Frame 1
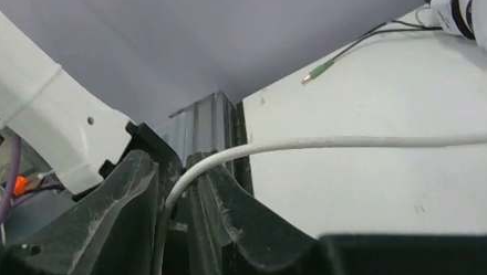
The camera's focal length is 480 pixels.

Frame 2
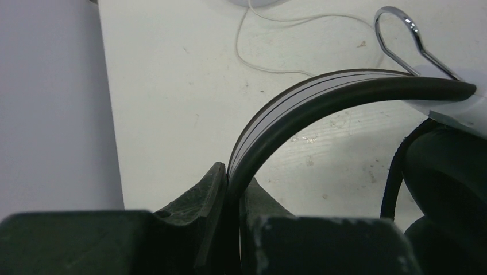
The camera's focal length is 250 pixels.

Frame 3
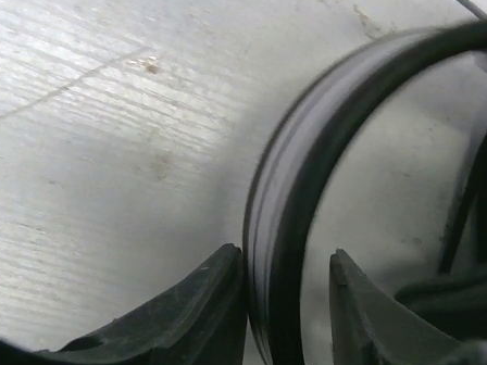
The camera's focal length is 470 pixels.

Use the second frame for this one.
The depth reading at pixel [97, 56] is 525 mm.
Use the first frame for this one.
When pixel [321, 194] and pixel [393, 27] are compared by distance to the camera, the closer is pixel [321, 194].
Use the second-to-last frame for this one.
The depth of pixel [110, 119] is 524 mm.
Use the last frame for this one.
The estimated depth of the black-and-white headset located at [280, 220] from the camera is 107 mm.
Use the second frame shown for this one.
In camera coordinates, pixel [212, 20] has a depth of 402 mm.
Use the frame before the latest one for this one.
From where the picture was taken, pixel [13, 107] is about 375 mm away.
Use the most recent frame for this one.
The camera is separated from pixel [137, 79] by 157 mm.
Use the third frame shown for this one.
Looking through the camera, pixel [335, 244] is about 178 mm away.
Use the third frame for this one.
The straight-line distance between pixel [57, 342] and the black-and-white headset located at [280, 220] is 94 mm.
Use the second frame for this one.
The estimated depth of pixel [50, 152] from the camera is 408 mm.
